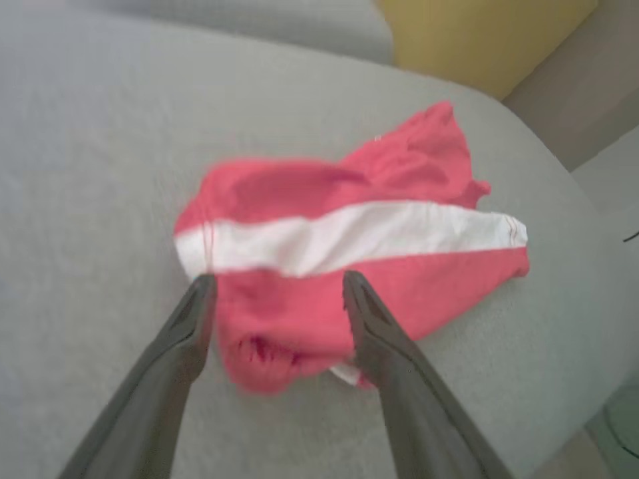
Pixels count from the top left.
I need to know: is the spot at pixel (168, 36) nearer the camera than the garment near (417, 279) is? No.
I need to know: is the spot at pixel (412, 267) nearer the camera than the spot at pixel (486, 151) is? Yes.
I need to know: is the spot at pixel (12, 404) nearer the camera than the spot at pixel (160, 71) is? Yes.
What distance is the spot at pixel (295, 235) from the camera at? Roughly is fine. 16 cm.
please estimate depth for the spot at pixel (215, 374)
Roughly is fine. 15 cm.
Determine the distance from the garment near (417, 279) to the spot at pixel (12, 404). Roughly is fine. 20 cm.
